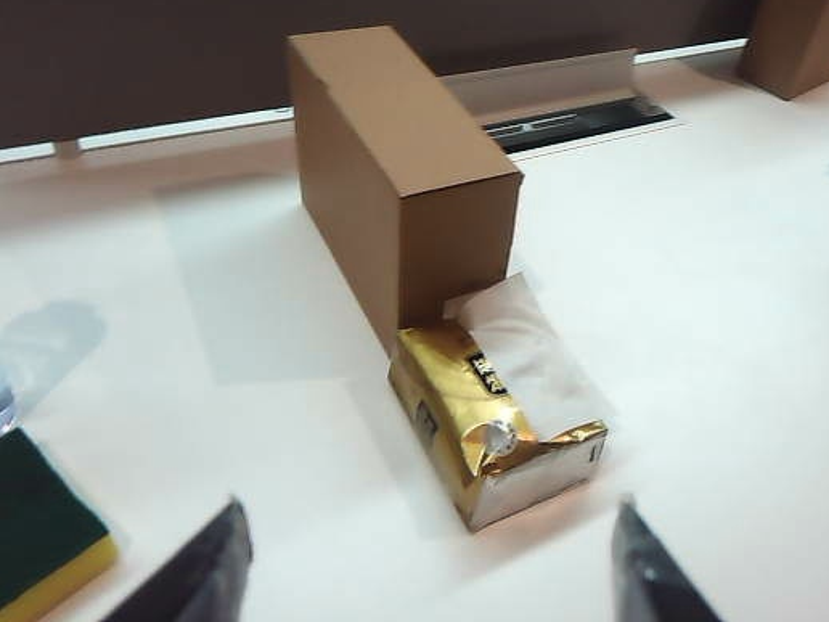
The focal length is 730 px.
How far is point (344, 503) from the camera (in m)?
0.476
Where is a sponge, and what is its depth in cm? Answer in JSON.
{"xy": [42, 545], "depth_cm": 40.2}
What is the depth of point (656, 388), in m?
0.593
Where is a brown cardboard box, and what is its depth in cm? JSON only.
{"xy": [410, 192], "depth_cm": 45.8}
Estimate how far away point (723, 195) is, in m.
0.835
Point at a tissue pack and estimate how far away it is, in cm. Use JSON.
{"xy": [495, 465], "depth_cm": 45.0}
